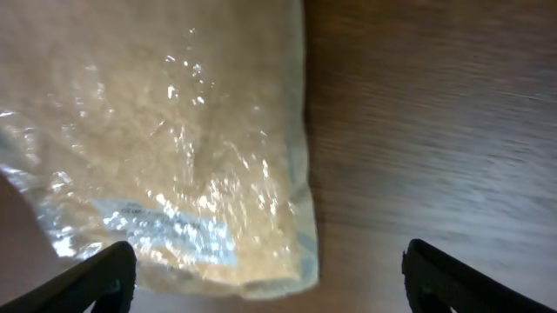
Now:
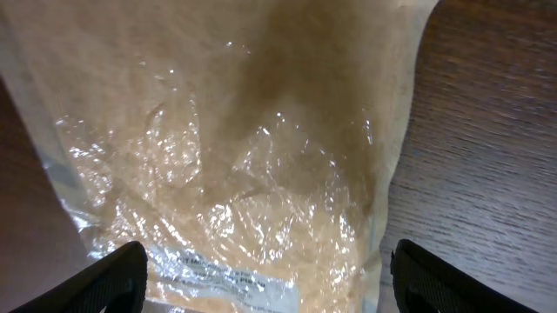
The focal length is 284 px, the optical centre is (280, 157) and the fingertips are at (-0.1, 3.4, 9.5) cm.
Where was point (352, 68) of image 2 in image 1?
out of view
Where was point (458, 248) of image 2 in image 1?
[385, 175]
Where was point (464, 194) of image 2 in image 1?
[379, 117]
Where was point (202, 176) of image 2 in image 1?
[115, 119]
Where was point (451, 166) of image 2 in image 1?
[358, 87]
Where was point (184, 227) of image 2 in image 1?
[116, 176]
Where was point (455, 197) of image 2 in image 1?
[371, 122]
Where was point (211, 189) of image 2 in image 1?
[127, 130]
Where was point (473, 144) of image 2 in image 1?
[377, 62]
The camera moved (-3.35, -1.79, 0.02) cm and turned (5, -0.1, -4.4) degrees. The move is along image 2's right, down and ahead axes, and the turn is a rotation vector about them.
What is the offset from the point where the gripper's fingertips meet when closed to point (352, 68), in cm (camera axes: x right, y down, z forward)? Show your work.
In image 1: out of view, so can't triangulate
Depth by eye: about 9.6 cm
Right of the camera = (x - centre x) * depth / focal length = (352 - 280) * 9.6 / 284 = 2.4 cm
Down from the camera = (y - centre y) * depth / focal length = (68 - 157) * 9.6 / 284 = -3.0 cm
Offset = (right, down, depth) - fingertips = (2.4, -3.0, 9.6) - (-0.1, 3.4, 9.5) = (2.5, -6.4, 0.1) cm
Between the fingers? no
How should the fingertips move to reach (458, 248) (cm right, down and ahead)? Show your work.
In image 1: (385, 175)
Lens distortion: small
Without the rotation = (385, 175) rotated by (-5, 0.1, 4.4) degrees = (384, 208)
Parallax in x = 384 - 458 = -74 px
Pixels from centre = 384 - 280 = 104 px
Depth = (focal length * move right - pixels from centre * move ahead) / parallax = (284 * (-3.35) - 104 * 0.02) / (-74) = (-951.4 - 2.08) / (-74) = -953.48 / (-74) = 12.9 cm
Right of the camera = (x - centre x) * depth / focal length = (458 - 280) * 12.9 / 284 = 8.1 cm
Down from the camera = (y - centre y) * depth / focal length = (248 - 157) * 12.9 / 284 = 4.1 cm
Offset = (right, down, depth) - fingertips = (8.1, 4.1, 12.9) - (-0.1, 3.4, 9.5) = (8.2, 0.7, 3.4) cm
Between the fingers? no
